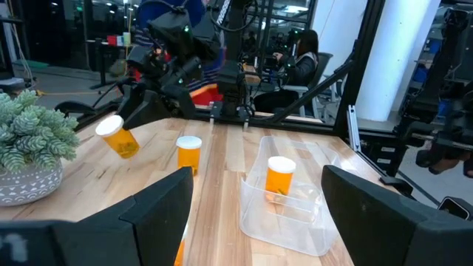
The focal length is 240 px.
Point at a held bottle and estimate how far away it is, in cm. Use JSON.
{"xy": [118, 138], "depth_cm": 39.6}
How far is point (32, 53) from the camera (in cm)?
368.8
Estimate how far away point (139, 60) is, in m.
0.387
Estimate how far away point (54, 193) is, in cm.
36.9
